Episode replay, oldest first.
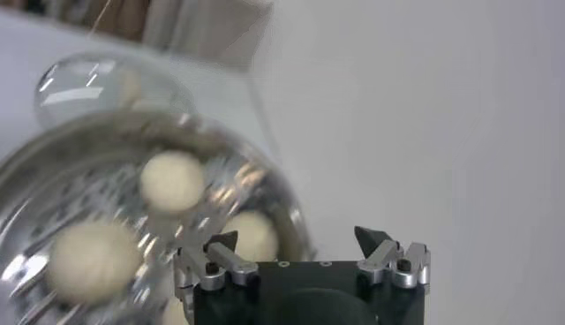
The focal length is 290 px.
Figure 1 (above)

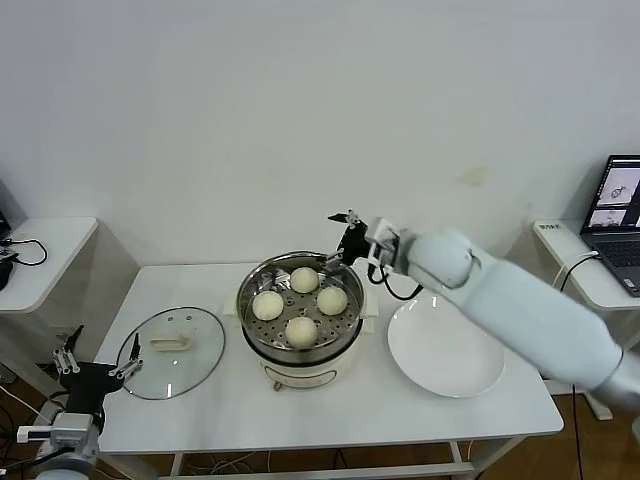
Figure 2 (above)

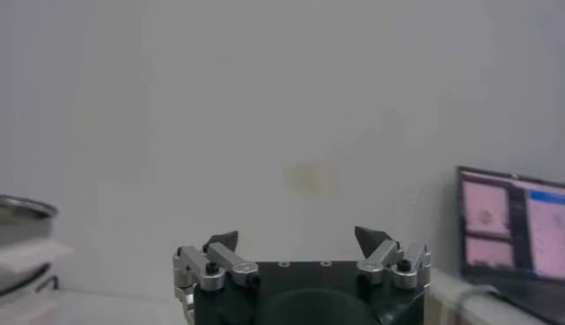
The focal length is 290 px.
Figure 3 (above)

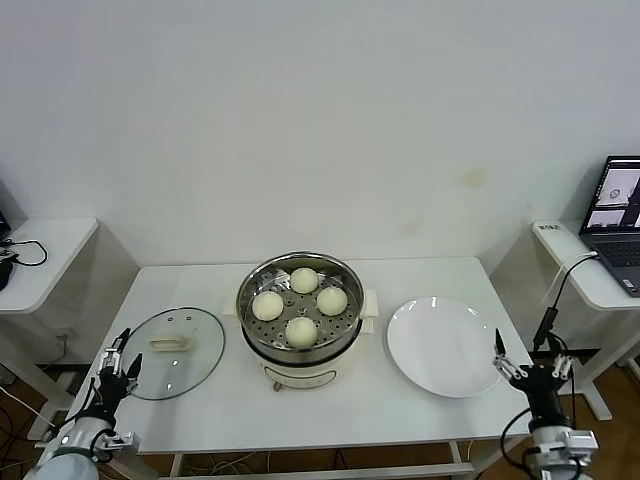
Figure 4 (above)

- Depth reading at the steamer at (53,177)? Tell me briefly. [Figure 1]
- 30.6 cm from the camera.
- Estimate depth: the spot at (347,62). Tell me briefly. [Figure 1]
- It's 59.0 cm away.
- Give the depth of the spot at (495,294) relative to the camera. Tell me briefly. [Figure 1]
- That's 36.6 cm.
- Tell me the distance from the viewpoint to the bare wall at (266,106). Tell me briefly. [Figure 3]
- Estimated at 69.9 cm.
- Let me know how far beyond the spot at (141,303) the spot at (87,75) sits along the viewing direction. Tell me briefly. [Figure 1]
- Roughly 31.1 cm.
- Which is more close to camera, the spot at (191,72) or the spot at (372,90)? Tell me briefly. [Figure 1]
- The nearer one is the spot at (372,90).
